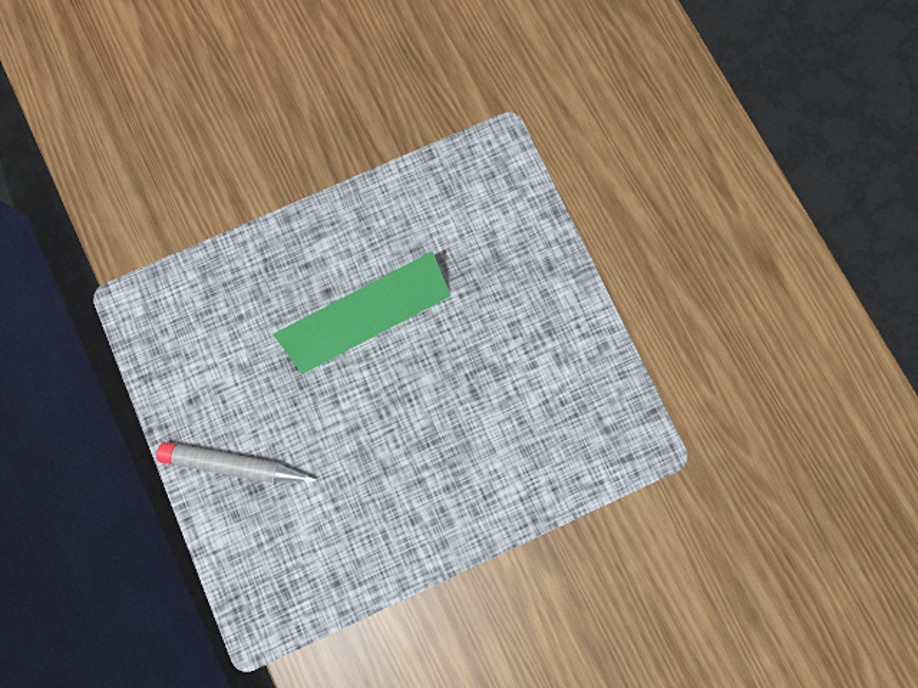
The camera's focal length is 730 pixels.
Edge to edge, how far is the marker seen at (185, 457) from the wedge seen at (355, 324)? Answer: 7.1 cm
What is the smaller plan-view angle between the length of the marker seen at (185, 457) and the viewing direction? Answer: 79°
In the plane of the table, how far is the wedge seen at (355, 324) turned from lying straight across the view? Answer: 28°
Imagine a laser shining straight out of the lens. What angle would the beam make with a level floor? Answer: 81°
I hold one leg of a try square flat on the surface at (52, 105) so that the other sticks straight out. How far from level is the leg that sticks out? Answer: 90°
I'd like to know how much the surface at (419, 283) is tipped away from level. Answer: 56°
